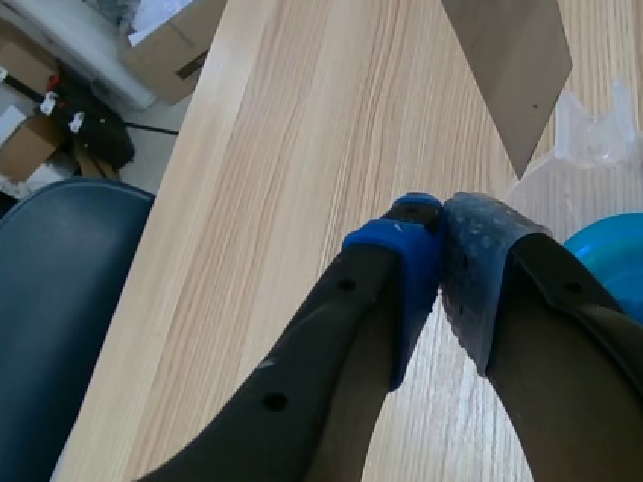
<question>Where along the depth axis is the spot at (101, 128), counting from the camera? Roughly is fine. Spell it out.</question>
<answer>One hundred ninety-eight centimetres.</answer>
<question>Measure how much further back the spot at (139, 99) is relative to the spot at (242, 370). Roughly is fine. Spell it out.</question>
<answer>One hundred eighty-seven centimetres.</answer>
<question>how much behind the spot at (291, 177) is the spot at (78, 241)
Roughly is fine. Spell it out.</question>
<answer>Eight centimetres.</answer>
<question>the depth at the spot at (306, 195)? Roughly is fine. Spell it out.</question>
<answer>Forty-three centimetres.</answer>
